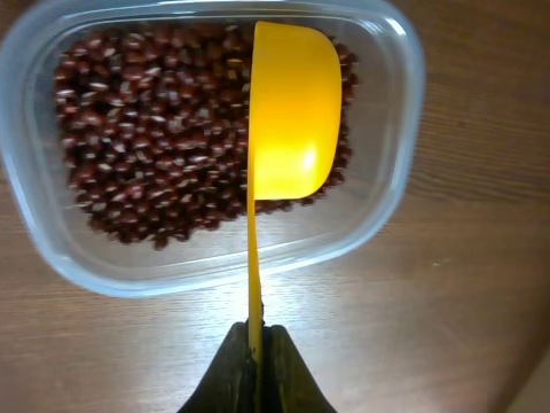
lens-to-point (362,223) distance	28.4 centimeters
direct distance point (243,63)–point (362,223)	15.4 centimeters
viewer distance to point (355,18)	21.2 centimeters
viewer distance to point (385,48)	22.8 centimeters
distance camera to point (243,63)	18.3 centimeters
